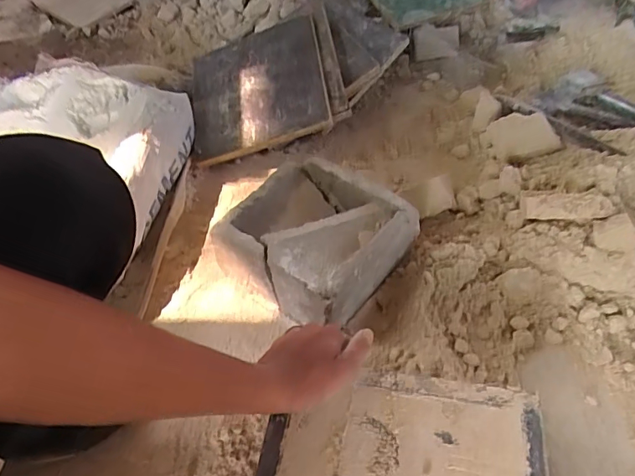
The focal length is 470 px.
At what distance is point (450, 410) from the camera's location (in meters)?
0.431

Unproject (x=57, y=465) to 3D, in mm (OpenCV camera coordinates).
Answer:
(-293, 256, 533)

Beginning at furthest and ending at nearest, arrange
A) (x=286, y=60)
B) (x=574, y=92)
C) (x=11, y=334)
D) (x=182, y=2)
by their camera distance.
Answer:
(x=182, y=2)
(x=574, y=92)
(x=286, y=60)
(x=11, y=334)

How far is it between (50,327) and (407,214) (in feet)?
1.498

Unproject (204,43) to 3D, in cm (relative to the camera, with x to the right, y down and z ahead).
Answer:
(-25.8, -44.3, 108.2)

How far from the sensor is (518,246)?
0.641 meters

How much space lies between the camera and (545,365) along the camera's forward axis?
576mm

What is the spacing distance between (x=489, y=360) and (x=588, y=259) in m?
0.178

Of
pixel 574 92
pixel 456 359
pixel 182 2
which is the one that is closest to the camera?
pixel 456 359

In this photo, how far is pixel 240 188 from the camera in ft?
2.587

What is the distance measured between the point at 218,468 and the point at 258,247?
0.254m

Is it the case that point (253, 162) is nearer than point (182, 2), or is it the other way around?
point (253, 162)

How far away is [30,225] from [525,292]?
21.44 inches

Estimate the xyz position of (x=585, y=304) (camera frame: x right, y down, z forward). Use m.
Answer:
(0.343, 0.085, 0.607)

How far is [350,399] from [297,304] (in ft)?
0.586

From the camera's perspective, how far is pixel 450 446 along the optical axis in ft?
1.344

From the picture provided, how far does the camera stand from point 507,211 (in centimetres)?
70.7

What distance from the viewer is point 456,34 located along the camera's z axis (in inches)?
41.53

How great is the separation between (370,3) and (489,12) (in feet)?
1.181

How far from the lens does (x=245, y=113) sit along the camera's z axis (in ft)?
2.676

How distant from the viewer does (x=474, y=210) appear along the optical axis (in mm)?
714

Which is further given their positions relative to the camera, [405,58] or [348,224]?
[405,58]

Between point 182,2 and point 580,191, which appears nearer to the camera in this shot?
point 580,191
